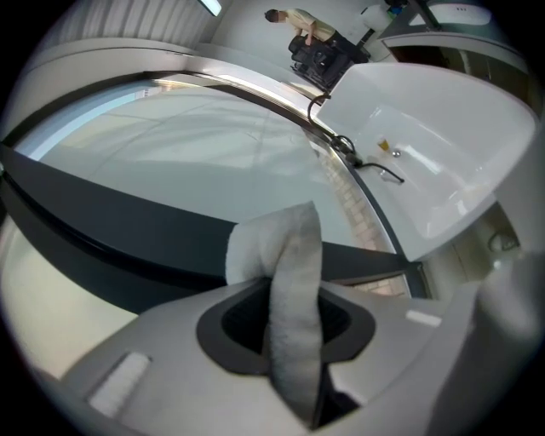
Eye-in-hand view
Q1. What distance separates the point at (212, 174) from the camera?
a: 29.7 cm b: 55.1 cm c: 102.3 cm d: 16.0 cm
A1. a

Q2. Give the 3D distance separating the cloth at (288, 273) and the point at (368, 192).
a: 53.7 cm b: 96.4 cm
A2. a

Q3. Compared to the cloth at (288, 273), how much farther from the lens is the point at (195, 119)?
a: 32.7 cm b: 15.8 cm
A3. a

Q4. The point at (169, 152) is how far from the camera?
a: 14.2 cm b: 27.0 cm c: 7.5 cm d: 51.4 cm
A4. b

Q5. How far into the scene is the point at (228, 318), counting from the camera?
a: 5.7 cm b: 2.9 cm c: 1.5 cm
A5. a

